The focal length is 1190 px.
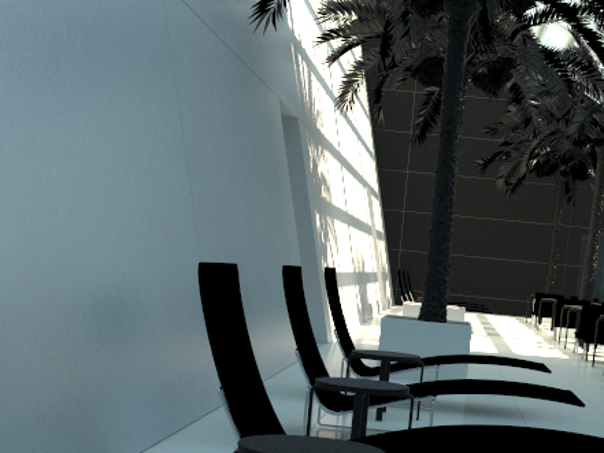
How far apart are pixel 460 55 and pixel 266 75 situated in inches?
99.1

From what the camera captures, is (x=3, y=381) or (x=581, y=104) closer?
(x=3, y=381)

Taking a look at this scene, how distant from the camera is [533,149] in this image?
27.3 metres

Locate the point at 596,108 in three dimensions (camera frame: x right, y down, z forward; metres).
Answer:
(6.07, -2.40, 24.89)

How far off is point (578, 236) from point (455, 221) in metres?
3.91

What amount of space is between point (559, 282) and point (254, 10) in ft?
85.3

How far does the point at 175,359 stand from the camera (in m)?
8.10

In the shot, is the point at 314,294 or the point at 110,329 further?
the point at 314,294

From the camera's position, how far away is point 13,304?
17.5ft

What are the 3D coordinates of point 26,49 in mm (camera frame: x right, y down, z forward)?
(-1326, -834, 6099)

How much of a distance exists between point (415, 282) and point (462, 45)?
81.5ft

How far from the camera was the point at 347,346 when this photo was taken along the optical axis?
1062cm

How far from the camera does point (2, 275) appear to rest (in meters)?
5.25

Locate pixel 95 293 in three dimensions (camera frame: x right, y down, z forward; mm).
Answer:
(-1110, 369, 6537)

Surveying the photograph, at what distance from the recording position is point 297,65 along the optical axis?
18659mm

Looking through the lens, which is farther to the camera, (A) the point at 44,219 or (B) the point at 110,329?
(B) the point at 110,329

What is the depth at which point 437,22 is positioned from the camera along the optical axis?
18733mm

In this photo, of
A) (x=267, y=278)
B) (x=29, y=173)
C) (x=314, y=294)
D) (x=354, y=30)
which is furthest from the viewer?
(x=354, y=30)

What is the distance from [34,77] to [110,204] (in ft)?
3.79

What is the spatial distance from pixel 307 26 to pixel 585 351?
728 cm

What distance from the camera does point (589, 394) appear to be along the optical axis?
12.9m

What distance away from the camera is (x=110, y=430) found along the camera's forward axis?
6.39 m

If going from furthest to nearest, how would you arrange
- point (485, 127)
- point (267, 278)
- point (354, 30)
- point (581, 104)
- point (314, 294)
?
1. point (485, 127)
2. point (581, 104)
3. point (354, 30)
4. point (314, 294)
5. point (267, 278)
